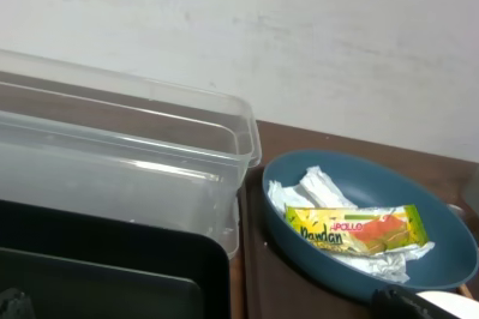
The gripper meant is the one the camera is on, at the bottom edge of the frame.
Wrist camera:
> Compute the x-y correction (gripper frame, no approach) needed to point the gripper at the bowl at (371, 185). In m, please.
Right by 0.195 m, down by 0.137 m
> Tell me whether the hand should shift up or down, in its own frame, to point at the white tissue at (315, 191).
Down
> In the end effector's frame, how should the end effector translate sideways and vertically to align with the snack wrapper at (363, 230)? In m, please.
Right by 0.155 m, down by 0.142 m
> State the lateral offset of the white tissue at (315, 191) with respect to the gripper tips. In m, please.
Right by 0.119 m
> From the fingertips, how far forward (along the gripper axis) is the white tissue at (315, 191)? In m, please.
0.282 m
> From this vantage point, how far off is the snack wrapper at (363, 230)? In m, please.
0.370 m
